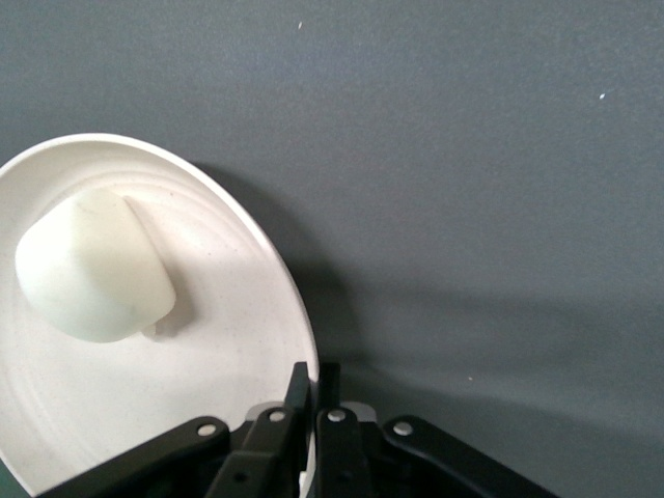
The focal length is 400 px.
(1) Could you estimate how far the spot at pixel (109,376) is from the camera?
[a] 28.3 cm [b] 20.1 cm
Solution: b
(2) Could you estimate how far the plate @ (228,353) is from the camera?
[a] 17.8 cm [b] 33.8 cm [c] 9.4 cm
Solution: a
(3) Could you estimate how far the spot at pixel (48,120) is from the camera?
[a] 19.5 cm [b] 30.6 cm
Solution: a
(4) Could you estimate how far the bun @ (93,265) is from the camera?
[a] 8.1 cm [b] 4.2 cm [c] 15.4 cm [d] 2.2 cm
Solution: c
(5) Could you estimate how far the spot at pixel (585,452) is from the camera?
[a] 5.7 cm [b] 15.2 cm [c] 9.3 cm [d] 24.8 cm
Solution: b
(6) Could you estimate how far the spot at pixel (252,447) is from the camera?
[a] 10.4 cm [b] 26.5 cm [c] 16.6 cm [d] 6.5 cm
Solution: a
